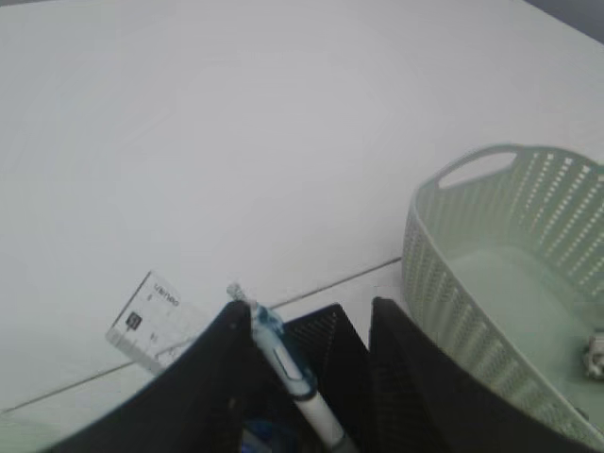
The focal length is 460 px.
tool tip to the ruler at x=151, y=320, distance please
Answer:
7.7 cm
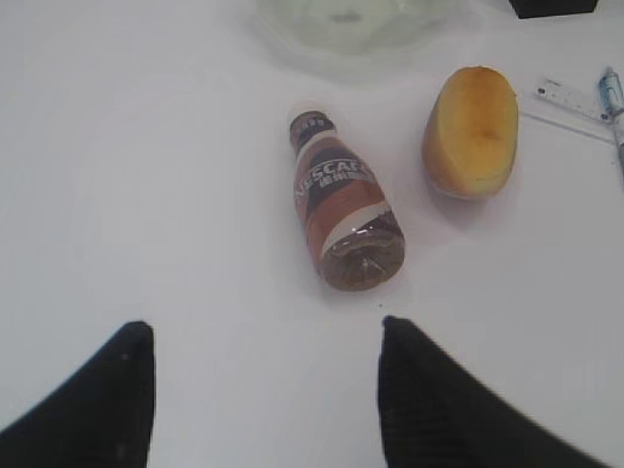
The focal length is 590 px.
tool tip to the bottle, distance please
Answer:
25.4 cm
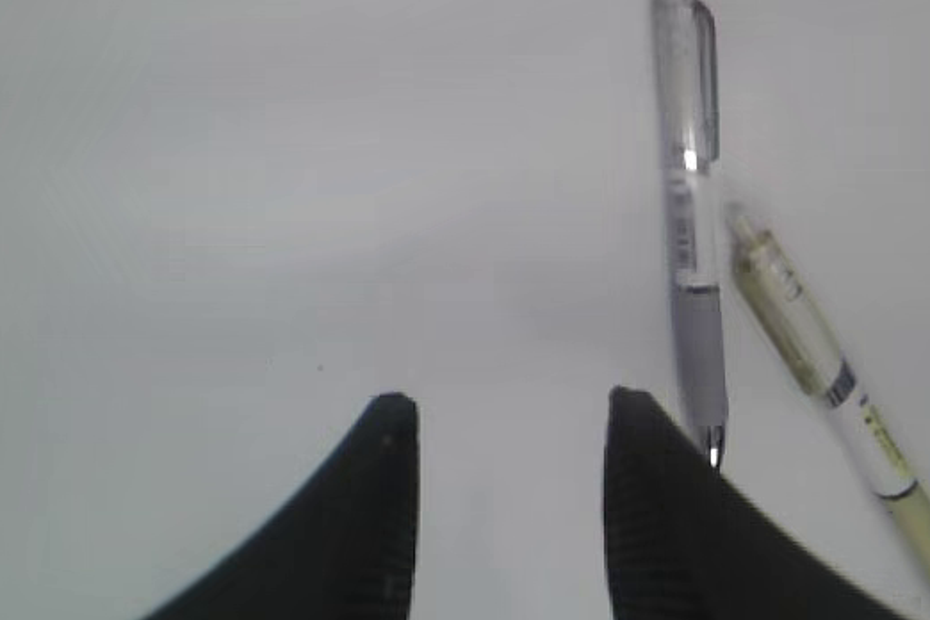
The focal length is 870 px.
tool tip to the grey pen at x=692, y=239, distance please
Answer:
13.4 cm
